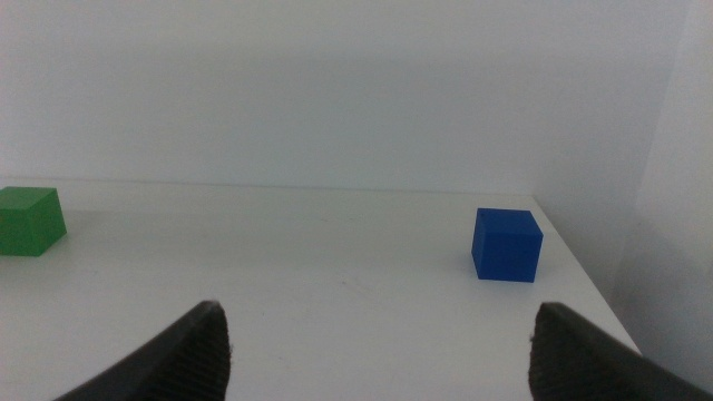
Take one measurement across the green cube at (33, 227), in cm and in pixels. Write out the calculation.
Physical span ≈ 7.1 cm
Edges: (33, 187), (33, 255)
Apparent span = 255 − 187 = 68 px
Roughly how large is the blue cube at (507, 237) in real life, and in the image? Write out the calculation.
Physical span ≈ 7.2 cm
Edges: (504, 280), (509, 209)
Apparent span = √((509 − 504)² + (280 − 209)²) = 71 px
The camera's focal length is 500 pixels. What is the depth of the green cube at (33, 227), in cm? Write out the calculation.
Distance = focal length × physical span ÷ apparent span = 500 × 7.1 ÷ 68 = 52.2 cm
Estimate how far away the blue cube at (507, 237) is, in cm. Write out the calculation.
Distance = focal length × physical span ÷ apparent span = 500 × 7.2 ÷ 71 = 50.7 cm
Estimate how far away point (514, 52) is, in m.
0.619
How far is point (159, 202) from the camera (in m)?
0.622
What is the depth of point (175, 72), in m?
0.632
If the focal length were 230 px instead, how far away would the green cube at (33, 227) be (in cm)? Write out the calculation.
Distance = focal length × physical span ÷ apparent span = 230 × 7.1 ÷ 68 = 24.0 cm
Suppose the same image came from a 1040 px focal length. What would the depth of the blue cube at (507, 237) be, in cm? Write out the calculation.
Distance = focal length × physical span ÷ apparent span = 1040 × 7.2 ÷ 71 = 105.5 cm
